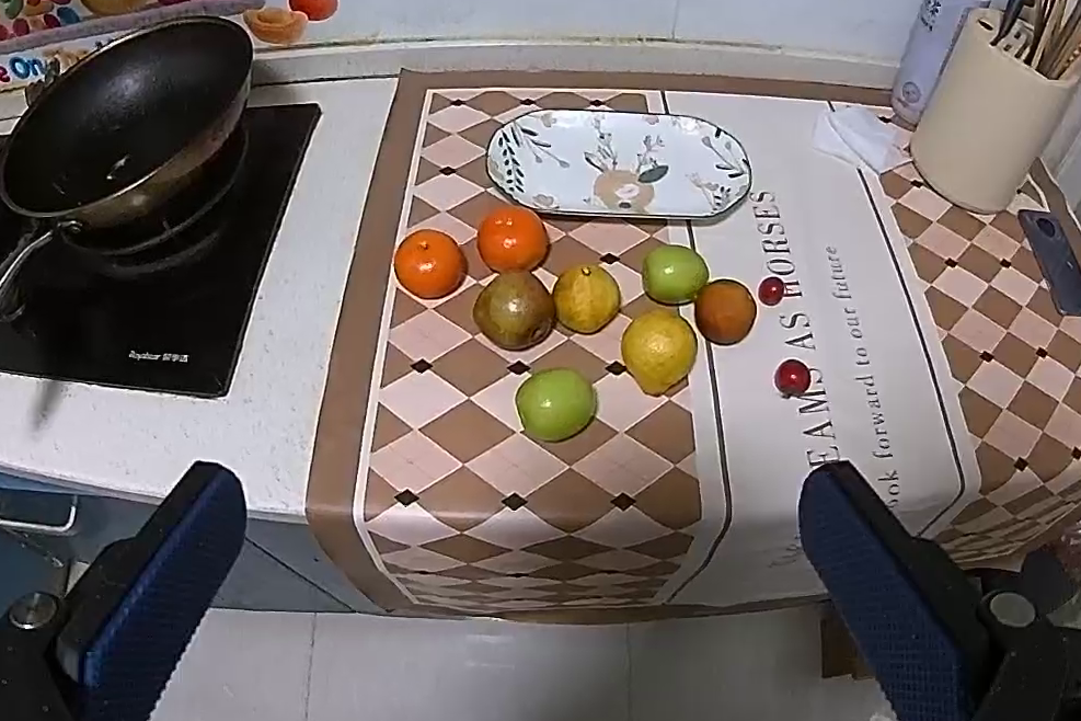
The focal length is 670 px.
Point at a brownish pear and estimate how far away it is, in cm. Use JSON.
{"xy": [513, 307], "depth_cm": 55.2}
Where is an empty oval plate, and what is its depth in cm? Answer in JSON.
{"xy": [619, 164], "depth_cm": 72.0}
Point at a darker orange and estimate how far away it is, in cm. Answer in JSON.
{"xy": [726, 310], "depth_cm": 55.8}
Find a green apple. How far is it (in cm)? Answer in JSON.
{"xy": [676, 274], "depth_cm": 58.5}
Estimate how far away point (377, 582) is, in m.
0.599
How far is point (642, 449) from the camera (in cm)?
52.5
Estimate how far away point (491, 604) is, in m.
0.660
